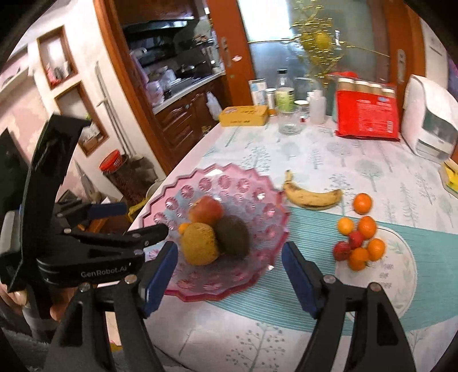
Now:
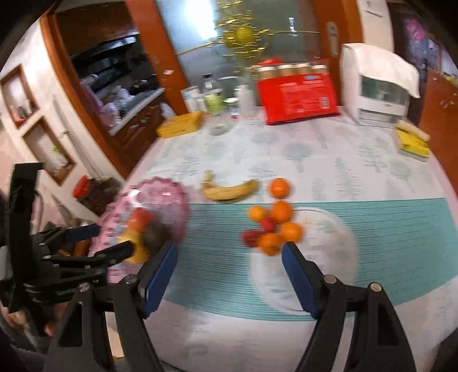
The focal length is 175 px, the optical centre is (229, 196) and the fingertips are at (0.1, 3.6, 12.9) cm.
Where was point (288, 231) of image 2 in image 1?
[375, 248]
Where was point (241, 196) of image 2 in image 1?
[328, 205]
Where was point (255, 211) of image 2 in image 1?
[344, 223]
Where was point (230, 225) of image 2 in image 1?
[316, 234]
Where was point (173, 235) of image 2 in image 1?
[251, 235]
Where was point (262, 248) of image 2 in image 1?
[351, 262]
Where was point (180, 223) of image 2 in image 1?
[262, 223]
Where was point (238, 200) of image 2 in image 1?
[321, 208]
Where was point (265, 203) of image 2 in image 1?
[349, 217]
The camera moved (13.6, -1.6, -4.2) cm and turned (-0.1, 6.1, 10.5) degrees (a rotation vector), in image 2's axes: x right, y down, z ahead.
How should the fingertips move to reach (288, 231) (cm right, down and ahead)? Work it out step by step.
In image 1: (375, 248)
Lens distortion: too large to triangulate
Estimated depth ≈ 27.7 cm
Right of the camera ≈ 9.9 cm
Down from the camera ≈ 5.8 cm
Offset = (right, down, depth) - fingertips = (9.9, 5.8, 27.7) - (0.1, 3.6, 12.9) = (9.8, 2.2, 14.8) cm
If I closed now, would that point be between the fingertips? no
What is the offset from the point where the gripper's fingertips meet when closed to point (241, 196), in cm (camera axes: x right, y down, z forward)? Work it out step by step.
In image 1: (328, 205)
Lens distortion: too large to triangulate
Estimated depth ≈ 37.2 cm
Right of the camera ≈ 2.4 cm
Down from the camera ≈ 0.0 cm
Offset = (right, down, depth) - fingertips = (2.4, 0.0, 37.2) - (0.1, 3.6, 12.9) = (2.3, -3.6, 24.3) cm
If I closed now, would that point be between the fingertips? no
